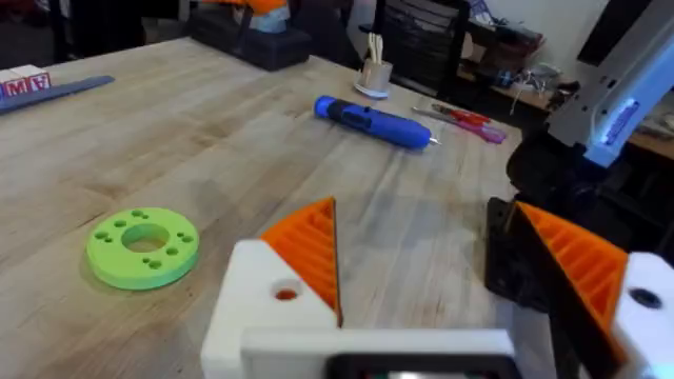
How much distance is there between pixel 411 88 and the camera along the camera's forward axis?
1595 mm

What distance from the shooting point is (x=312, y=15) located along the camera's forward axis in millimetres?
1598

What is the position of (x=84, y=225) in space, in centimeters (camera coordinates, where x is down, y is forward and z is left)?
(3.0, 35.9, 23.4)

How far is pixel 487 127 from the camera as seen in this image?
2.606 ft

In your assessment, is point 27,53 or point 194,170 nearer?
point 194,170

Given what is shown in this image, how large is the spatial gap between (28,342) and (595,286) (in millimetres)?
333

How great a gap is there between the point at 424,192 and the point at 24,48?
107.45 inches

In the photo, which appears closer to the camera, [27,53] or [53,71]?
[53,71]

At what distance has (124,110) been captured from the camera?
545 millimetres

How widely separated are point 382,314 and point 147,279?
0.676 ft

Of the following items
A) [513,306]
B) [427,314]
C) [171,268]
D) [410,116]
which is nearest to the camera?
[171,268]

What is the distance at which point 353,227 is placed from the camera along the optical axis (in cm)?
44.9

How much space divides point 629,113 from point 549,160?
79 mm

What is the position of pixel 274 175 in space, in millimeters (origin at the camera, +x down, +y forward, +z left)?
(-23, 498, 78)

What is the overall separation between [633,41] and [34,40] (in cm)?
305.7

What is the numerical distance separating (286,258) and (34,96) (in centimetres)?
55.2

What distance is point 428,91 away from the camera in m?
1.578

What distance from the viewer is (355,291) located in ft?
1.218

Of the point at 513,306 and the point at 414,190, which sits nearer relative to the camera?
the point at 513,306

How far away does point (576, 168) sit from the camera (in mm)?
383

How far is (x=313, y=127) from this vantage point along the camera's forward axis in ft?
2.091

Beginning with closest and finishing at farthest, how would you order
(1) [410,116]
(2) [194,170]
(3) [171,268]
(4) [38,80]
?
(3) [171,268], (2) [194,170], (4) [38,80], (1) [410,116]

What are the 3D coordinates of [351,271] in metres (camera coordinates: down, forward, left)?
(0.079, 0.391, -0.018)
